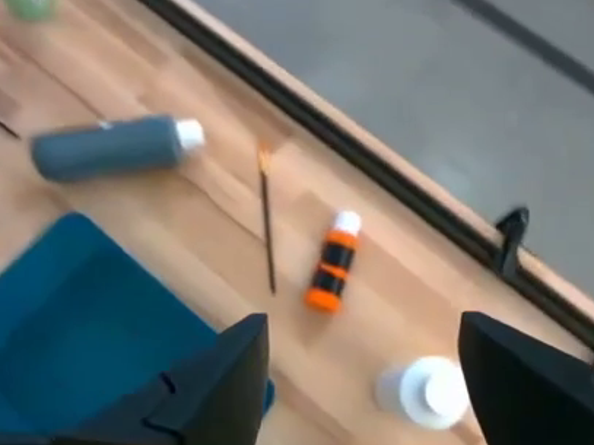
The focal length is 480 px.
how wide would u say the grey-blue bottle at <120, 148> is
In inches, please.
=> 2.0 in
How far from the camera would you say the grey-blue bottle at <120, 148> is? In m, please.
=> 0.473 m
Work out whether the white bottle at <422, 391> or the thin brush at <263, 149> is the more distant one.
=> The thin brush
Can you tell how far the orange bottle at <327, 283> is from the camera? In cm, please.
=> 45.1 cm
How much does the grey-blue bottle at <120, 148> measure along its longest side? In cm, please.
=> 16.7 cm
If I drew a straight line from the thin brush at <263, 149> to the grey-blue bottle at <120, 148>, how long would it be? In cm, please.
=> 14.5 cm
